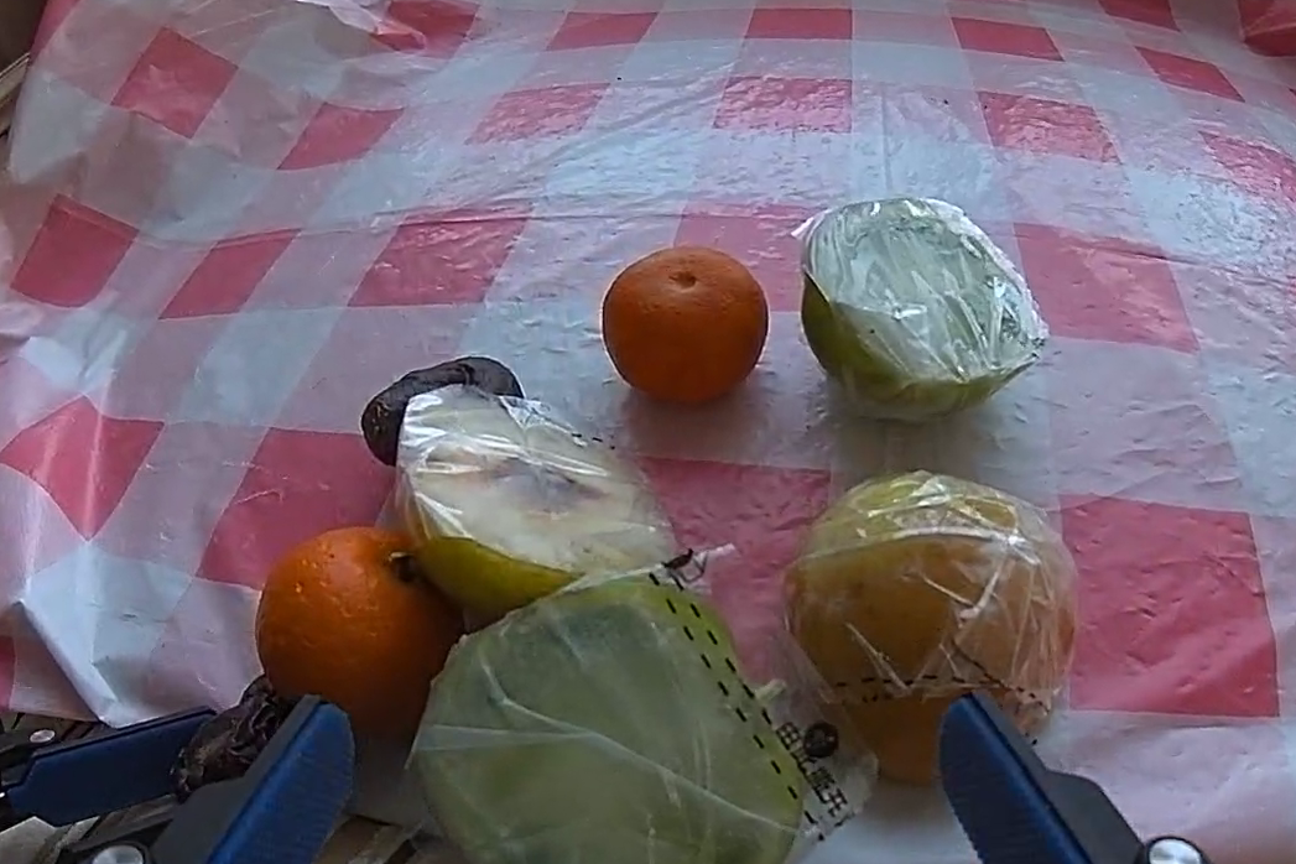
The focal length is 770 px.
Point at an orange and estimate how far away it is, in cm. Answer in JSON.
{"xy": [682, 316], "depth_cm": 17.5}
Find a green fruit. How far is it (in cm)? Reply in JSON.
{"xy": [599, 756], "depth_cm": 11.1}
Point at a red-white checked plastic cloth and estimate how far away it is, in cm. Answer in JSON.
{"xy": [1266, 389], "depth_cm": 17.0}
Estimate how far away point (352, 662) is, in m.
0.130
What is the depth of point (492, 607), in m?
0.127
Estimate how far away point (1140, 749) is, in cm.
12.6
